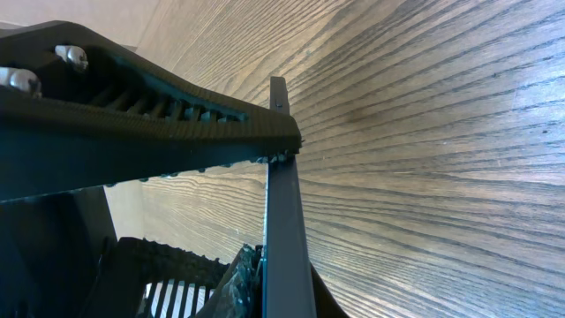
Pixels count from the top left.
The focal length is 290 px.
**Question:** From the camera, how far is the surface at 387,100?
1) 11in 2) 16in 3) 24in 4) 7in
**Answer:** 4

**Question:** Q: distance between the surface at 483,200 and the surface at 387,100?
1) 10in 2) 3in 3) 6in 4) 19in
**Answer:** 2

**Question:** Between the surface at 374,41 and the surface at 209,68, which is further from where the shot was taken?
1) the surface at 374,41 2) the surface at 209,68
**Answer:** 2

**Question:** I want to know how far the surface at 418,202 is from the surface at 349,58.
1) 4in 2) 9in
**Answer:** 1

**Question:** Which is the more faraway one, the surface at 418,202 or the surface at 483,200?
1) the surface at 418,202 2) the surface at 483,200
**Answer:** 1

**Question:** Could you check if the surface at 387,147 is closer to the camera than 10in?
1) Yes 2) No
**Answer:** 1

